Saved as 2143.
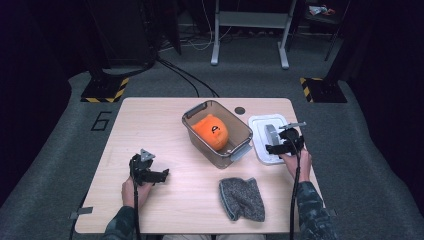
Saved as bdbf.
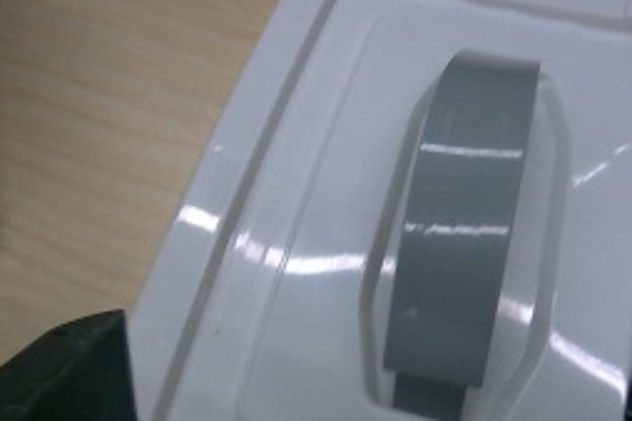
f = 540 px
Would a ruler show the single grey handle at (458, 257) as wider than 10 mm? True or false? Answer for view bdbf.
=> true
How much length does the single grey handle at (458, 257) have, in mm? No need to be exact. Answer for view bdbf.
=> About 93 mm, I think.
